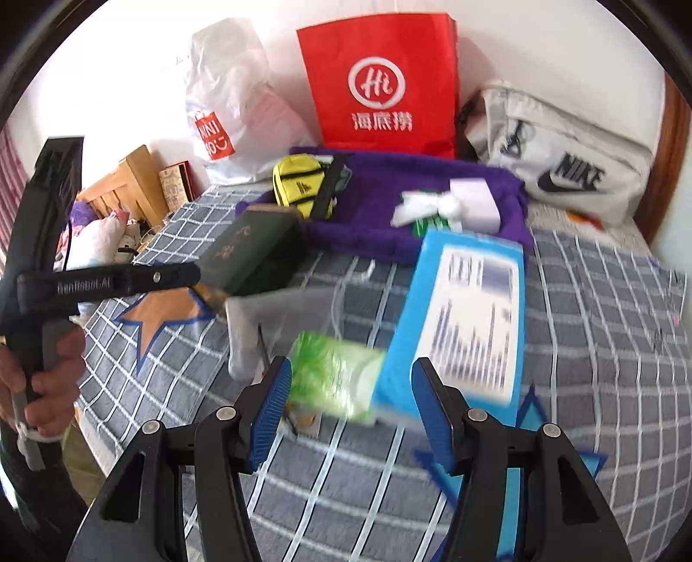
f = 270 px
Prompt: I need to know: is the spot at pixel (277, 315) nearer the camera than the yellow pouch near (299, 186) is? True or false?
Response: true

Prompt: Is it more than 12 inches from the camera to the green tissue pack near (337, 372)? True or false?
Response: false

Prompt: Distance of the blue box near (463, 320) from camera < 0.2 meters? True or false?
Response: true

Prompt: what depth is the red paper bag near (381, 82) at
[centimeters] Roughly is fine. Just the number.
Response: 30

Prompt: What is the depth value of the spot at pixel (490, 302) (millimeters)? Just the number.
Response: 166

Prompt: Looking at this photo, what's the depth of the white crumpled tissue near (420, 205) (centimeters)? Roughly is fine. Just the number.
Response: 30

